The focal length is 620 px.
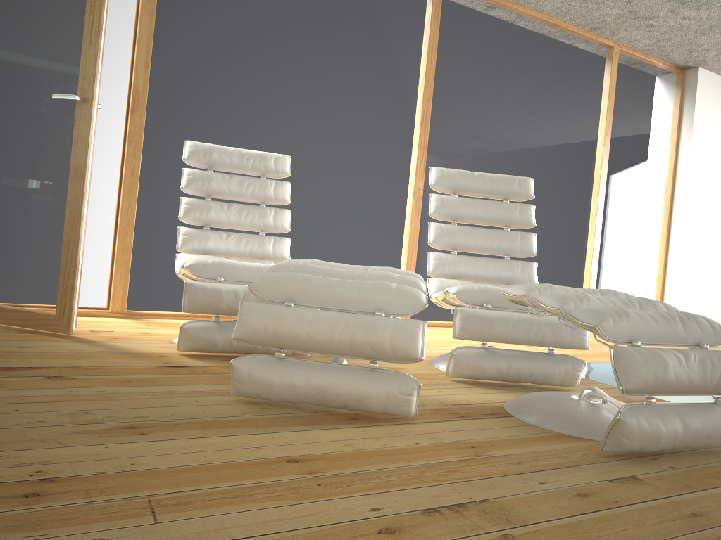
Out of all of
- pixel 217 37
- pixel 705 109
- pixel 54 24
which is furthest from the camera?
pixel 705 109

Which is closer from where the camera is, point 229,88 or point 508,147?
point 229,88

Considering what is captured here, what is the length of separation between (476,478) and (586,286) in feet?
13.7

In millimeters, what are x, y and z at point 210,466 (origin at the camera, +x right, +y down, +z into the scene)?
(-318, 457, 1325)

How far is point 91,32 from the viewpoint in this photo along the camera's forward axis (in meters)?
2.63

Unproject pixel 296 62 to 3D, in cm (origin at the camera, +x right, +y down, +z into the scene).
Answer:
(-39, -116, 383)

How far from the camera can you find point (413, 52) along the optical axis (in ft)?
14.0

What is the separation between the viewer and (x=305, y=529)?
1.08 meters

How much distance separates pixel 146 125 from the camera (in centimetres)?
340

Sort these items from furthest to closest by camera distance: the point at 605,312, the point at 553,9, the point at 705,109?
the point at 705,109 > the point at 553,9 > the point at 605,312

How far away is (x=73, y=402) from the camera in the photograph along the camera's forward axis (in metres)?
1.69

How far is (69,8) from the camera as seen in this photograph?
8.80ft

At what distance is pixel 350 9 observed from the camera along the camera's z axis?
157 inches

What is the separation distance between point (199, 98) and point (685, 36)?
388cm

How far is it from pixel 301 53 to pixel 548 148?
7.22 feet

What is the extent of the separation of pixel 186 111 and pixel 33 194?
1.06 meters

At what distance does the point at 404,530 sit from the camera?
1109 millimetres

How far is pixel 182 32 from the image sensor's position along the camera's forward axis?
348 cm

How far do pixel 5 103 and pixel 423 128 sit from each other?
2.54m

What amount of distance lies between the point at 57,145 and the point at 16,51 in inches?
18.9

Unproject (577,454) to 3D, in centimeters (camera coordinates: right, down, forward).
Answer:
(58, 55, 168)

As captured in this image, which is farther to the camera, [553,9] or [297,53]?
[553,9]
